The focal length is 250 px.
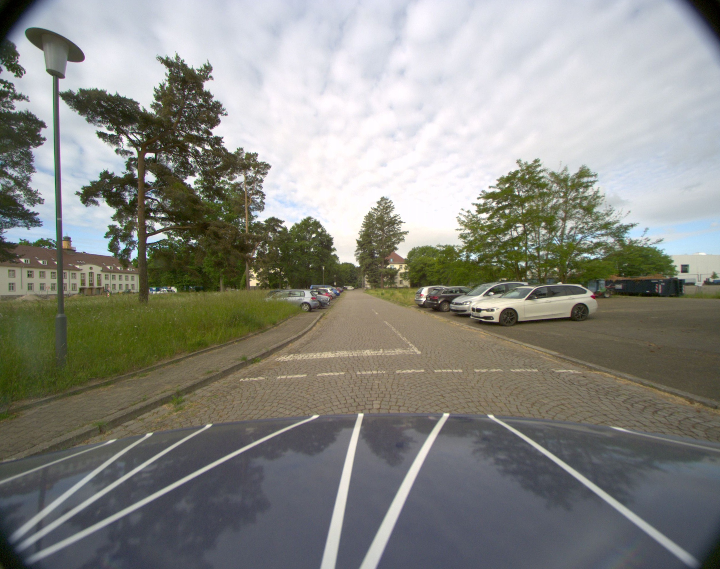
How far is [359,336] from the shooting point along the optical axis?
8539 millimetres

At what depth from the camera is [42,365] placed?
152 inches

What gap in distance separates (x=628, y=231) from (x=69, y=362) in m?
26.3

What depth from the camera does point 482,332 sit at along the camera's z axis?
9.16 m

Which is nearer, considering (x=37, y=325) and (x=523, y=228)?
(x=37, y=325)

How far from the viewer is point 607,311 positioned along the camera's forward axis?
39.9ft

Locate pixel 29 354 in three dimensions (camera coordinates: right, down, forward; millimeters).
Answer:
(-5433, 1102, 4135)

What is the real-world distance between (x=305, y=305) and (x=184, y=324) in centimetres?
896

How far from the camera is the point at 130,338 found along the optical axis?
5.83 meters

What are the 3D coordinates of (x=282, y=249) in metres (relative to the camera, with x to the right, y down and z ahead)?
(-23.89, -11.33, 76.88)

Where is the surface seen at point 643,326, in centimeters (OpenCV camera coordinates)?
(957, 133, 857)

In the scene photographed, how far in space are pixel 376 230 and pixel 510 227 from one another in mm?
62605

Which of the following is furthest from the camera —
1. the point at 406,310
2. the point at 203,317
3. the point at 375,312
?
the point at 406,310

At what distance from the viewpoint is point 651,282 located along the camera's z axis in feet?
73.5

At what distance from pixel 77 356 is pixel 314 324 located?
24.3ft

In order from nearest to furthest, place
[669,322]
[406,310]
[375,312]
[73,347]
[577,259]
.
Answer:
[73,347] < [669,322] < [375,312] < [406,310] < [577,259]

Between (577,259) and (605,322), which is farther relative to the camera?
(577,259)

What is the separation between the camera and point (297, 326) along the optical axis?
414 inches

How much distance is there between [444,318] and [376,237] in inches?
2678

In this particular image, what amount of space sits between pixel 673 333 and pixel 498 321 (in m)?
4.56

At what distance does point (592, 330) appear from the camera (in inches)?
330

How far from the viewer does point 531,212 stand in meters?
15.8

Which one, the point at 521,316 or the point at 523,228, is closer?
the point at 521,316
